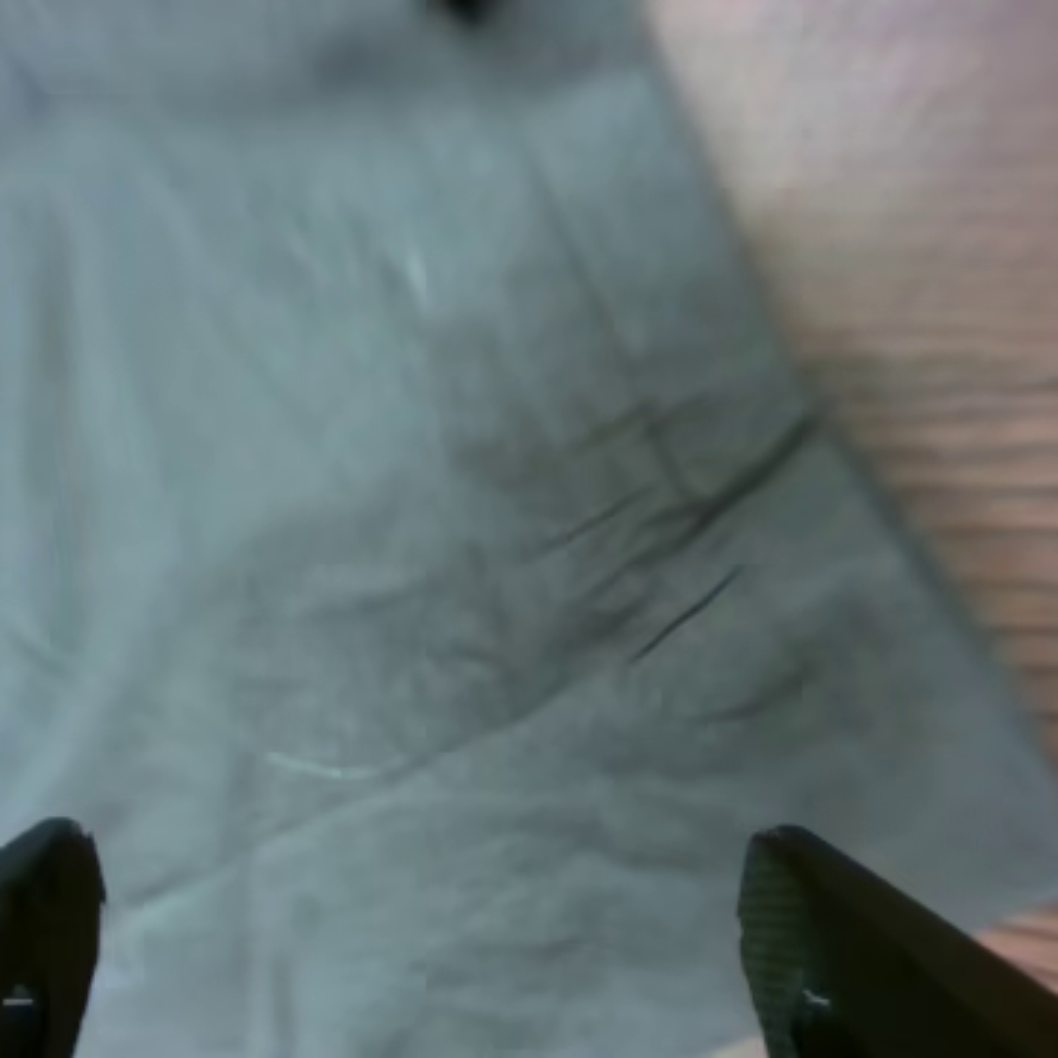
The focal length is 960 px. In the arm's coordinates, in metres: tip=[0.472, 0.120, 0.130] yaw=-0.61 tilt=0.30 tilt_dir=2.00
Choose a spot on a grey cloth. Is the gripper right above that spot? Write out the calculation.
Grey cloth: at (168, 456)
Where the gripper would land: (568, 523)
Error right in the picture ≈ -0.101 m
Error up in the picture ≈ 0.009 m
Picture right, in the arm's axes = (cos(yaw), sin(yaw)) = (cos(-0.61), sin(-0.61)) = (0.820, -0.573)
Picture up, in the arm's axes = (-sin(yaw), cos(yaw)) = (0.573, 0.820)
Move = error right · picture right + error up · picture up = -0.101 · (0.820, -0.573) + 0.009 · (0.573, 0.820) = (-0.078, 0.065) m
Target = tip + move = (0.472, 0.120) + (-0.078, 0.065) = (0.394, 0.185) m
Length of the move = √((-0.078)² + 0.065²) = 0.102 m
Lined up (within 0.02 m)? 0.102 ≥ 0.02, so no
